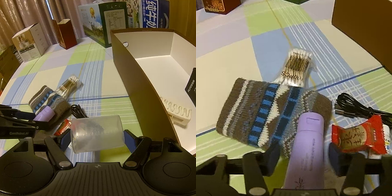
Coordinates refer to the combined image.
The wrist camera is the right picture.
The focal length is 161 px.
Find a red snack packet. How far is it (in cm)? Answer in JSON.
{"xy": [358, 139], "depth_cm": 17.2}
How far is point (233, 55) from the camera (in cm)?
27.1
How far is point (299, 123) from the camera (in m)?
0.170
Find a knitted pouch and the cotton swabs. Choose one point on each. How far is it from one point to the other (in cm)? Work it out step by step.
Knitted pouch: pixel (270, 114), depth ≈ 19.4 cm
Cotton swabs: pixel (295, 69), depth ≈ 22.9 cm
Gap across the image ≈ 7.0 cm
Depth gap = 22.9 - 19.4 = 3.5 cm
Total distance = √(gap across the image² + depth gap²) = √(7.0² + 3.5²) = 7.8 cm
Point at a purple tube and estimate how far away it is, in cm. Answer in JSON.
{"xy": [307, 153], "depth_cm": 14.8}
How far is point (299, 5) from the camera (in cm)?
37.5
